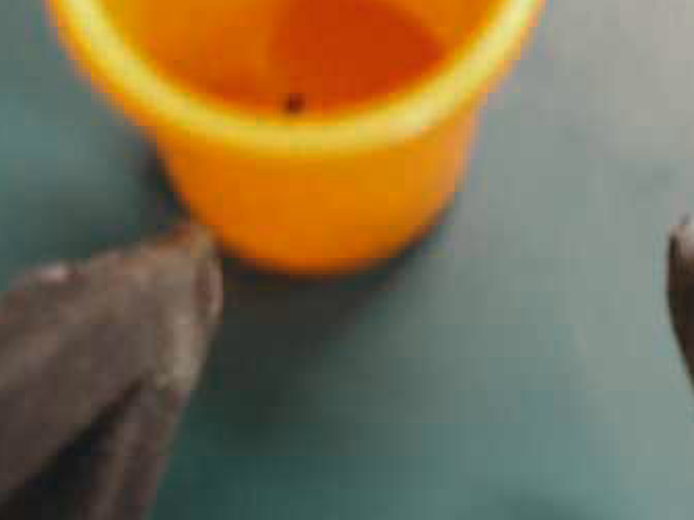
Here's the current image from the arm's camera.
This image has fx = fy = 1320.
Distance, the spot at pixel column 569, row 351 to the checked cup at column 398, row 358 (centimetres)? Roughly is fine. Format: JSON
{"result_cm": null}
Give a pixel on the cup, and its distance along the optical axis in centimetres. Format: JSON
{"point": [329, 176], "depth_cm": 17}
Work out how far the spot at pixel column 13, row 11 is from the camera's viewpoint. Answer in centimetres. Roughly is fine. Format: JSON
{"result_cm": 23}
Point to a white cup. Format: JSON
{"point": null}
